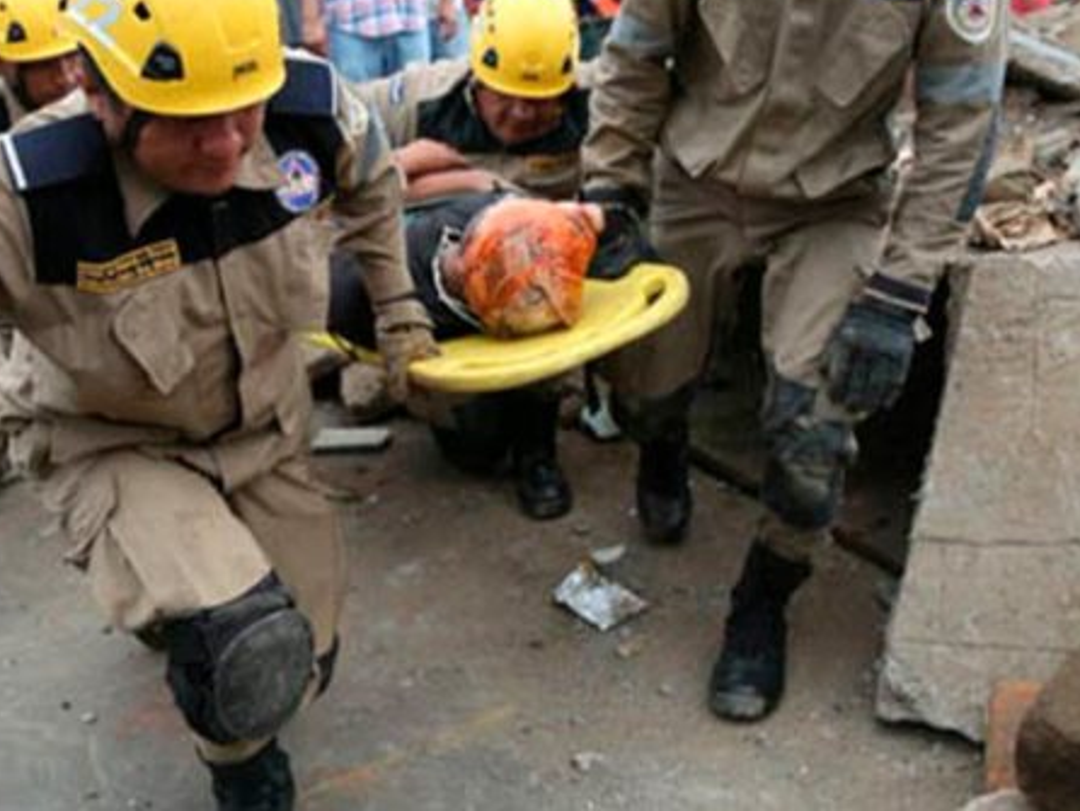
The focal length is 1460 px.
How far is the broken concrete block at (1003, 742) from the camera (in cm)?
305.3
